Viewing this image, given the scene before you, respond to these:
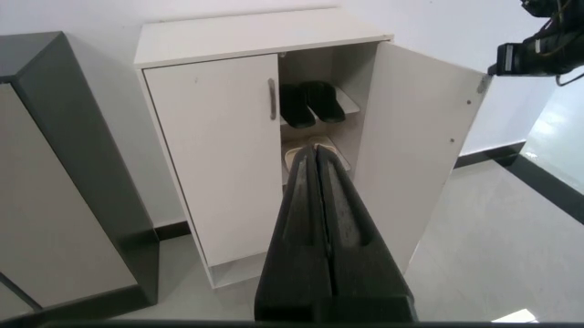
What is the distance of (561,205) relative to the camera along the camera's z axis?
4.765 feet

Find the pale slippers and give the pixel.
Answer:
(289, 158)

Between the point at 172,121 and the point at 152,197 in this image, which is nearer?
the point at 172,121

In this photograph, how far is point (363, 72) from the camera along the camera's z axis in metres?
0.798

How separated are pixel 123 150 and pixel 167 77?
50.0cm

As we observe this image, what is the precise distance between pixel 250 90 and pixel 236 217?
39.5 centimetres

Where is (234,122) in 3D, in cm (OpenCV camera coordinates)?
(-12.5, -10.5, 69.3)

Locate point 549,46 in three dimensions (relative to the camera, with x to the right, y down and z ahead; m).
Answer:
(0.359, -0.168, 0.417)

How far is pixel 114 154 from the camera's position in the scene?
0.926 meters

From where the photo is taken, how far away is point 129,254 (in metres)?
0.892

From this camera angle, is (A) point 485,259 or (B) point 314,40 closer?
(B) point 314,40

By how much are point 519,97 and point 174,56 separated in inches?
60.47

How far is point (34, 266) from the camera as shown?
788mm

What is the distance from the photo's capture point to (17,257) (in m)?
0.757

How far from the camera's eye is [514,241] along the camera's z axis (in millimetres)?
1300

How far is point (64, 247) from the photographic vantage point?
2.544ft

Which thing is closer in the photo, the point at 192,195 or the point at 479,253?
the point at 192,195

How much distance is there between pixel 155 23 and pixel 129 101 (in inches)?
9.43
